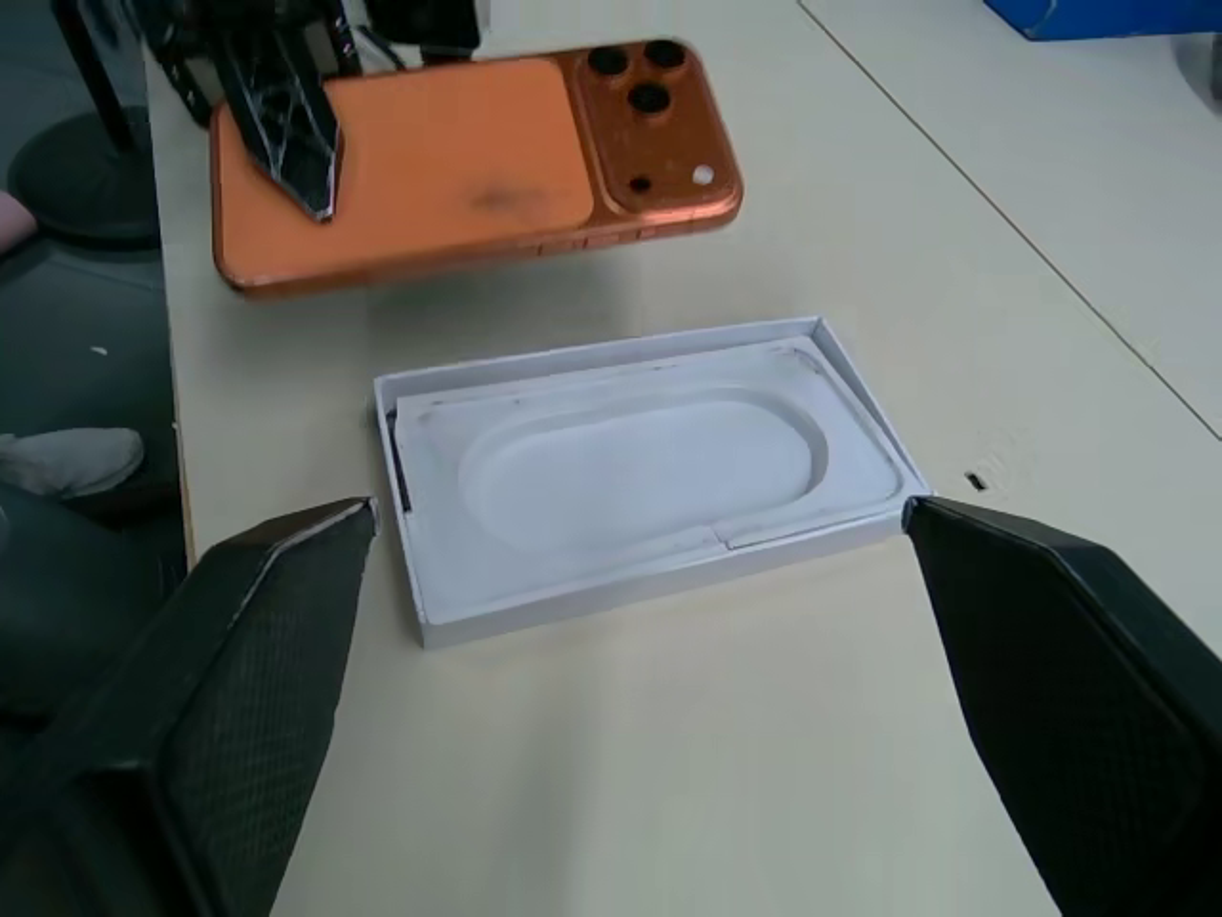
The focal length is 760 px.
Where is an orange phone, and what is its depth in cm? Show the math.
Position in the image: (566, 151)
Edges: (212, 201), (721, 125)
Apparent size = √((721 - 212)² + (201 - 125)²) = 515 px
True size ≈ 16.0 cm
Distance = focal length · true size / apparent size = 760 · 16.0 / 515 = 23.6 cm
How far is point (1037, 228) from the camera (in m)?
0.404
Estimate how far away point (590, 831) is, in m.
0.210
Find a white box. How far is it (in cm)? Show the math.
Position in the image: (569, 482)
Edges: (395, 514), (881, 413)
Apparent size = √((881 - 395)² + (514 - 413)²) = 496 px
True size ≈ 19.0 cm
Distance = focal length · true size / apparent size = 760 · 19.0 / 496 = 29.1 cm
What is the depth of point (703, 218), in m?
0.239
